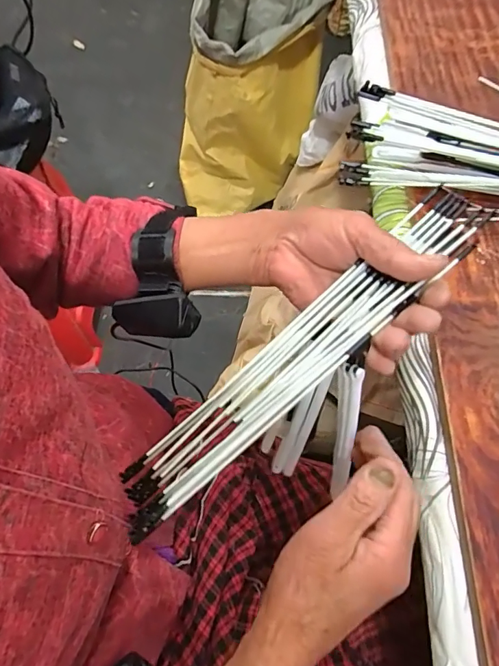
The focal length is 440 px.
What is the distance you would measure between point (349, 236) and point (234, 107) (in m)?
1.023

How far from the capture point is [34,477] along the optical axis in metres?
0.197

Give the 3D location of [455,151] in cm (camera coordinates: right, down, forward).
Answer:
(19.3, -16.8, 42.7)

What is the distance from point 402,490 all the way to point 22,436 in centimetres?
20.7

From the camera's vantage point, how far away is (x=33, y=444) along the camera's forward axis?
0.665 ft

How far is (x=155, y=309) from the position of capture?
351mm

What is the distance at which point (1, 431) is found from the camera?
181 millimetres

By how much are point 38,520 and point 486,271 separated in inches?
15.79

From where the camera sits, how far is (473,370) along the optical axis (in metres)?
0.351

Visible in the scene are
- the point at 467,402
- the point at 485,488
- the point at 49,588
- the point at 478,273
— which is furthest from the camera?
the point at 478,273

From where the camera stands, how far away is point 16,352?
0.654 feet

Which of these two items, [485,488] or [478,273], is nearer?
[485,488]

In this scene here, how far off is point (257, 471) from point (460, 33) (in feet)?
2.024

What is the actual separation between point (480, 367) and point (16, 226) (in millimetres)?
362

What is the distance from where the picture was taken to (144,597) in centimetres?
33.1

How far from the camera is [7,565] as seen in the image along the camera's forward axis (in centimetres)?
16.7

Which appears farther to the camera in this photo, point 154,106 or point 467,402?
point 154,106

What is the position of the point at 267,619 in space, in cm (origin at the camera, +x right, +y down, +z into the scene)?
(1.0, 15.7, 22.5)

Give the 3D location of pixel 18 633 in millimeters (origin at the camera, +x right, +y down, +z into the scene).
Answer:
(-94, 123, 168)

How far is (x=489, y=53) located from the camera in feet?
1.905

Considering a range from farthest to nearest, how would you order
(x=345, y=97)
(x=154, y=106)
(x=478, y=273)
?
(x=154, y=106) → (x=345, y=97) → (x=478, y=273)

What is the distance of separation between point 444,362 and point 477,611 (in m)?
0.178

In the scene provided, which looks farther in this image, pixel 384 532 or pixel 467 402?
pixel 467 402
